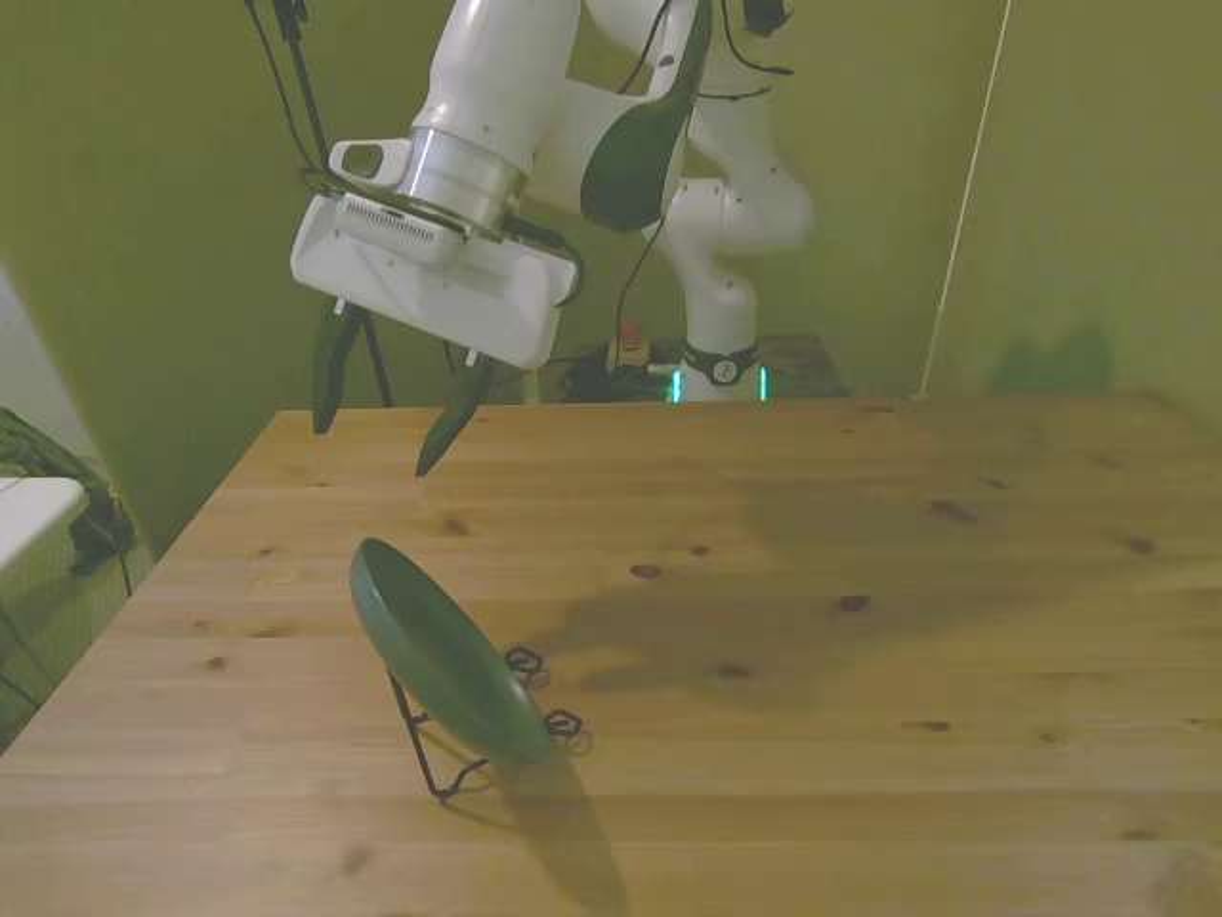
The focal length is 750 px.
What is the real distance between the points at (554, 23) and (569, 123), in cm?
7.3
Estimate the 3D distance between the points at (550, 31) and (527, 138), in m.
0.067
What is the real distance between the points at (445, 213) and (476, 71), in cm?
8.9
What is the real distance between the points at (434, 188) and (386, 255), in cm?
6.5
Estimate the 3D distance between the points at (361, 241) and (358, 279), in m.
0.027
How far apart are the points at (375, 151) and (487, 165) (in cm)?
8.0
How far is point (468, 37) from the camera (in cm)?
47.7
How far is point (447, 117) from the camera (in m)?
0.483
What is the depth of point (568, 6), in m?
0.494
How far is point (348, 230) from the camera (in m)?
0.529
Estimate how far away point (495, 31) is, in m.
0.474
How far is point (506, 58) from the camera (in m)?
0.478
